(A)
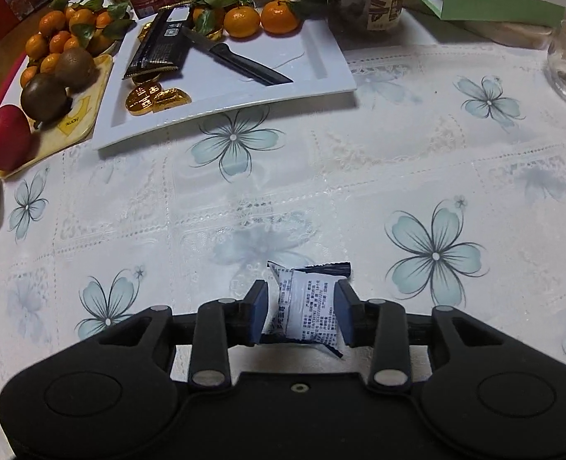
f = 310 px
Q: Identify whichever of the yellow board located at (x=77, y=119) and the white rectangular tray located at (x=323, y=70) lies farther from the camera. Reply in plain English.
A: Farther: the yellow board
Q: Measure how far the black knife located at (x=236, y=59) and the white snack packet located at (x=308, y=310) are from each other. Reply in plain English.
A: 238 mm
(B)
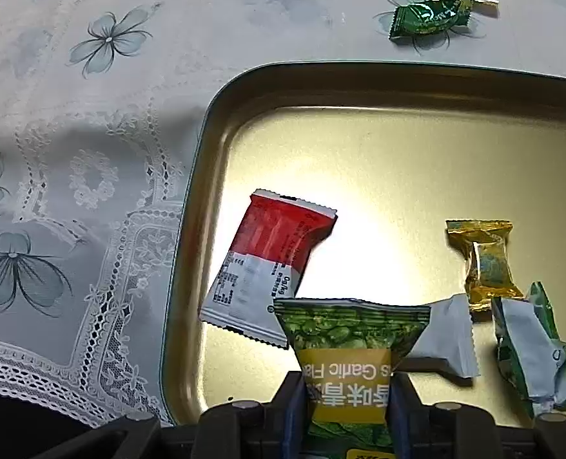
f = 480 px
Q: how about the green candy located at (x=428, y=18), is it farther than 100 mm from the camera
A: yes
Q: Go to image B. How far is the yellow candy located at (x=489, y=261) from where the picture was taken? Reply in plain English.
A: It's 218 mm away.
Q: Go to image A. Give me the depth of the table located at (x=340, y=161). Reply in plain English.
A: 234 mm, roughly.
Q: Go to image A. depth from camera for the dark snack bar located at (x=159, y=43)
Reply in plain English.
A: 278 mm from the camera.
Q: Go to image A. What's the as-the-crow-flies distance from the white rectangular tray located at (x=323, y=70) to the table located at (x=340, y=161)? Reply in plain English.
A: I'd say 92 mm.
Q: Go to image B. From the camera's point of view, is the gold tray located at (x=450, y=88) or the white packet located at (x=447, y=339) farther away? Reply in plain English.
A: The gold tray is more distant.
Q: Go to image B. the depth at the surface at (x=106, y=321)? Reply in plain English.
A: Somewhere near 261 mm.
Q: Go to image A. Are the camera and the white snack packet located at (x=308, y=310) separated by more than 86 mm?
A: yes
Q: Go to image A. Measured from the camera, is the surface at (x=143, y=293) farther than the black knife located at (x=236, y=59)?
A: no
